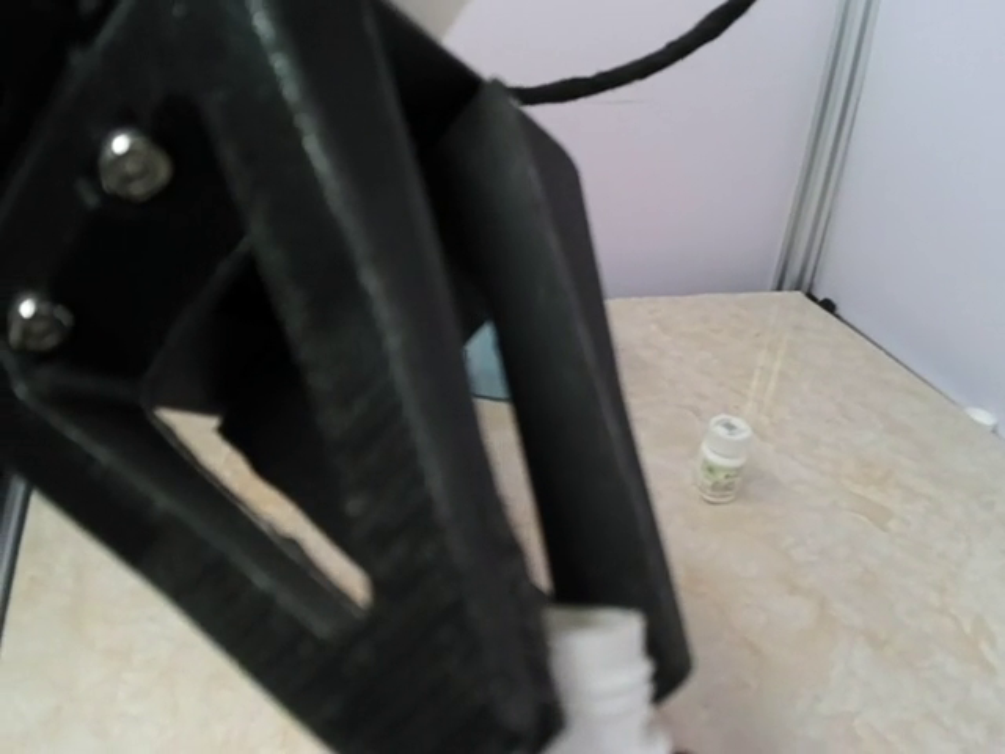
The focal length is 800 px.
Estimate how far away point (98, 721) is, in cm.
30.7
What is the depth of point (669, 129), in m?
0.747
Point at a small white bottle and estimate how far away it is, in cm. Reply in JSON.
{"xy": [727, 439], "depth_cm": 46.5}
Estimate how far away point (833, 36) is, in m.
0.755
